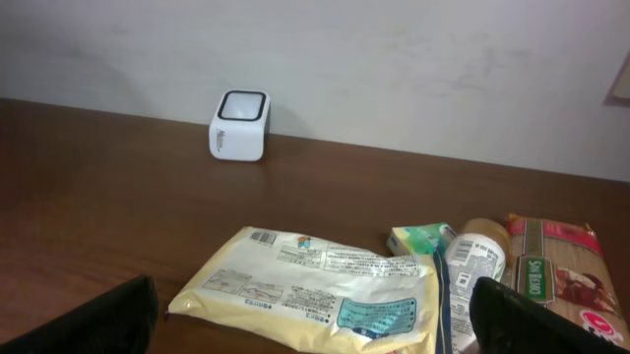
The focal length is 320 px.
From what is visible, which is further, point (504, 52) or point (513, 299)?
point (504, 52)

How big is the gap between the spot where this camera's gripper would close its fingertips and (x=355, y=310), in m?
0.170

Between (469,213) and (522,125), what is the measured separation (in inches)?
9.04

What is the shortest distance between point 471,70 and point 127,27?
2.120 feet

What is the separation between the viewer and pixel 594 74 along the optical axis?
19.43 inches

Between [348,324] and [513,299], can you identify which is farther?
[348,324]

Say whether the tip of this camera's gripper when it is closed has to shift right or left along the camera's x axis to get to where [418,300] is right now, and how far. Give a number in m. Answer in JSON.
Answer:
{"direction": "right", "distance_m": 0.082}

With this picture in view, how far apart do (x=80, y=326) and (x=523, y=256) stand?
13.48 inches

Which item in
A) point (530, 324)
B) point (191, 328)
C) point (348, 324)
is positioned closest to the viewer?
point (530, 324)

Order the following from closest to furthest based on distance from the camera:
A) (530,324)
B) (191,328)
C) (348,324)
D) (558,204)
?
(530,324), (348,324), (191,328), (558,204)

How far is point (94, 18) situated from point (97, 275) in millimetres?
565

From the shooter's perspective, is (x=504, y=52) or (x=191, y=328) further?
(x=504, y=52)

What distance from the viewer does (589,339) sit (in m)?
0.060

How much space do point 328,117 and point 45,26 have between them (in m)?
0.619

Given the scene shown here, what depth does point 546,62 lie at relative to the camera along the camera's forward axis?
1.639 ft

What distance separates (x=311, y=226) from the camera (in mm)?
402

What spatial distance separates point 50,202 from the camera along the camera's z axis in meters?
0.414

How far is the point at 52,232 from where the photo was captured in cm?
36.4

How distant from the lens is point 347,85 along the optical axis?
586 millimetres

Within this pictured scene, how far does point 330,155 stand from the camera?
58.5 centimetres

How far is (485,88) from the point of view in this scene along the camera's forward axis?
1.764 feet

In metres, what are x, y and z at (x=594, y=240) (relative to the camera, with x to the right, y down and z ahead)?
(0.306, 0.070, 0.343)

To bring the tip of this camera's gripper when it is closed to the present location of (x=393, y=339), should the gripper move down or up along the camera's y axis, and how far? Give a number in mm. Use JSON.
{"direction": "down", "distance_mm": 78}

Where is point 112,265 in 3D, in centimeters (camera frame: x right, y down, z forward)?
(-20.5, 9.3, 32.5)

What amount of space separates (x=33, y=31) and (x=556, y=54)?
3.252 ft

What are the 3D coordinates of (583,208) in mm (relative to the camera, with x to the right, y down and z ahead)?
(408, 50, 476)

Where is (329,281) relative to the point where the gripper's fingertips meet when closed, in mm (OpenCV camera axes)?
(15, 57, 181)
